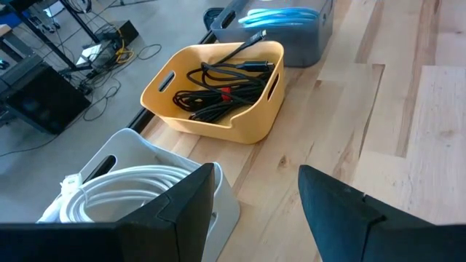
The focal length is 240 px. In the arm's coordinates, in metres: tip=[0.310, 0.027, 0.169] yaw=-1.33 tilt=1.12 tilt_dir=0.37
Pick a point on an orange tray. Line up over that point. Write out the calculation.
Orange tray: at (243, 127)
Spot straight below the gripper: below the image
Gap right in the image ≈ -0.032 m
Gap up in the image ≈ 0.150 m
Image right, in the arm's axes = (cos(yaw), sin(yaw)) = (cos(-1.33), sin(-1.33)) = (0.238, -0.971)
Image up, in the arm's axes = (-sin(yaw), cos(yaw)) = (0.971, 0.238)
Move = gap right × image right + gap up × image up = -0.032 × (0.238, -0.971) + 0.150 × (0.971, 0.238) = (0.138, 0.067) m
New position = tip + move = (0.310, 0.027) + (0.138, 0.067) = (0.448, 0.094) m
Distance to move = √(0.138² + 0.067²) = 0.153 m
Lined up before moving (within 0.02 m)? 0.153 ≥ 0.02, so no
